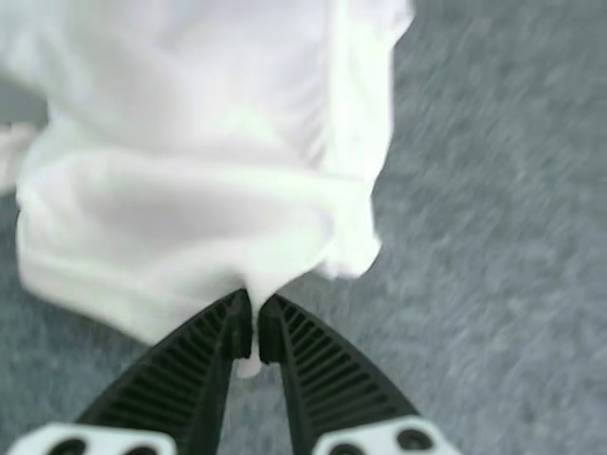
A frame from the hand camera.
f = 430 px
Question: Please tell me the depth of the spot at pixel (420, 150) as seen from the camera. Reply in plain English.
Answer: The z-distance from the camera to the spot at pixel (420, 150) is 18.1 centimetres.

Question: What distance separates the spot at pixel (579, 434) from the camera? Reply in plain English.
Answer: The distance between the lens and the spot at pixel (579, 434) is 16.1 centimetres.

Question: Which one is more in the foreground, the spot at pixel (529, 270) or the spot at pixel (204, 418)? Reply in plain English.
Answer: Of the spot at pixel (204, 418) and the spot at pixel (529, 270), the one nearer the lens is the spot at pixel (204, 418).

Question: At what distance from the camera does the spot at pixel (543, 307) appear? Reply in plain English.
Answer: The distance from the camera to the spot at pixel (543, 307) is 16.9 centimetres.

Question: Is the spot at pixel (411, 297) at less than 30 centimetres from the camera? True or false?
Answer: true

Question: What is the Euclidean distance between the spot at pixel (579, 434) and the spot at pixel (204, 418)? Reply in plain English.
Answer: The distance separating the spot at pixel (579, 434) and the spot at pixel (204, 418) is roughly 15.1 centimetres.

